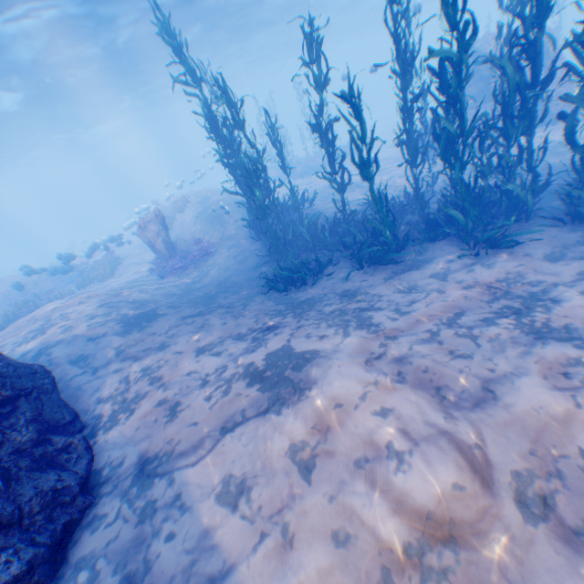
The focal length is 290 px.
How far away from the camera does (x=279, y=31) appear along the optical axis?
30.5m

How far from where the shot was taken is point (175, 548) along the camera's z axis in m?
3.06

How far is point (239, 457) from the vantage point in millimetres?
3578

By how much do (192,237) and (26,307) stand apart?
8.93 metres

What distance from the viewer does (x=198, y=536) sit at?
3092 millimetres

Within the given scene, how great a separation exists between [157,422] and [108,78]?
3204 centimetres

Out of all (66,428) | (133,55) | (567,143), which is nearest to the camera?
(66,428)

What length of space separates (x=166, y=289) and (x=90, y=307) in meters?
2.71

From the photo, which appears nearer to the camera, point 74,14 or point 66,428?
point 66,428

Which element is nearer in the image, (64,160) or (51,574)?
(51,574)

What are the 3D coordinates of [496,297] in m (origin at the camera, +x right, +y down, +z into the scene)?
(3.94, 0.10, 5.61)

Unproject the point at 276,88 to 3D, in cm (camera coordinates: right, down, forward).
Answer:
(-367, -4684, 6706)

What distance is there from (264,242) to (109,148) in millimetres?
65260

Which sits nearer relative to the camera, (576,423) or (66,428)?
(576,423)

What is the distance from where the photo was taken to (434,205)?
34.6 ft

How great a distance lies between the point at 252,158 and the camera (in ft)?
31.1

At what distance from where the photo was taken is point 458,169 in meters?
6.62

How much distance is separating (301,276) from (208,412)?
513 centimetres

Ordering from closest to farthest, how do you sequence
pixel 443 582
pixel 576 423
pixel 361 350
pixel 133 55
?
pixel 443 582 < pixel 576 423 < pixel 361 350 < pixel 133 55

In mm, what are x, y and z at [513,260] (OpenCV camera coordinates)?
(4941, -703, 6520)

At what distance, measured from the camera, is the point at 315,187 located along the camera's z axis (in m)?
19.4

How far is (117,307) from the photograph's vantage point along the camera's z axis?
8.94 metres

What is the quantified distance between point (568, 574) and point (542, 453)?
953mm
